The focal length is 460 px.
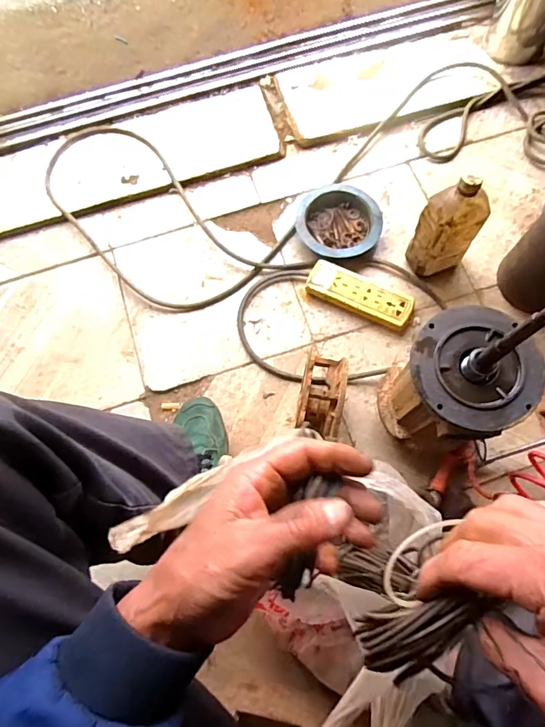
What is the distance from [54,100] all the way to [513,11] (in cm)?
94.0

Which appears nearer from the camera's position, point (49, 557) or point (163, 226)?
point (49, 557)

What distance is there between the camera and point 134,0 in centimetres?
99.5

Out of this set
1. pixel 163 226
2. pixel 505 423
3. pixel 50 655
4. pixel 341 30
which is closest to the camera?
pixel 50 655

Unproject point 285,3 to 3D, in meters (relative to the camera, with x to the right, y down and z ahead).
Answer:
(0.030, -0.801, 1.018)

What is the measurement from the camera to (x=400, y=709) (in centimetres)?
39.8

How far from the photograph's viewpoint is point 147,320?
0.828 metres

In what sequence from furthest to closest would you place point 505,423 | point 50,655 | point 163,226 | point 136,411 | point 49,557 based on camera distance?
point 163,226, point 136,411, point 505,423, point 49,557, point 50,655

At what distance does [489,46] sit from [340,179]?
460 millimetres

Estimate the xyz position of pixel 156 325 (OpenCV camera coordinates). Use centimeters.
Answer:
(-20.9, -6.8, 82.5)

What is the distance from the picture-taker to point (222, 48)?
1000 mm

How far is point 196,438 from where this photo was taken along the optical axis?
0.689m

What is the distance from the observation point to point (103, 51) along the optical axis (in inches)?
38.48

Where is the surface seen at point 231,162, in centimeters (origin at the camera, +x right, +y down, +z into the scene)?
(-8.2, -40.7, 92.4)

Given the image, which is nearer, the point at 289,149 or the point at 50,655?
the point at 50,655

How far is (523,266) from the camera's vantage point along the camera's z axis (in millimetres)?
734

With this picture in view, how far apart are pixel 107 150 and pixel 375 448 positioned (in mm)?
780

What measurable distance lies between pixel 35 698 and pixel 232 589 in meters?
0.112

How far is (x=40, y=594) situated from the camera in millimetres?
286

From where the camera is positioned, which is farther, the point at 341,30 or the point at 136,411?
the point at 341,30

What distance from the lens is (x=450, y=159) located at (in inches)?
35.75

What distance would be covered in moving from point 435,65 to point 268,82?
354 mm

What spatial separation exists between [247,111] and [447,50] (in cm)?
45.2
